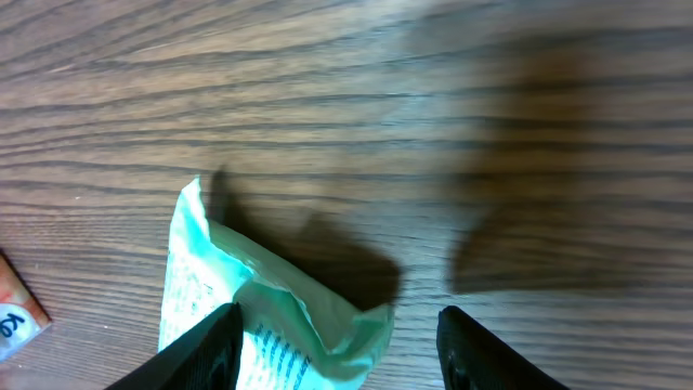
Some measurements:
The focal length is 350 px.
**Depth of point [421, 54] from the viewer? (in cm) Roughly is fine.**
around 8 cm

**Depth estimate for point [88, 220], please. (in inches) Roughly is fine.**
around 6 in

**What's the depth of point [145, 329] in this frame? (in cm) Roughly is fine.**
around 16 cm

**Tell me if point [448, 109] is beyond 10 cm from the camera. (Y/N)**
N

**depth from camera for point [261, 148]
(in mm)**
around 107 mm

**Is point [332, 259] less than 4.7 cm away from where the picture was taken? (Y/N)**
N

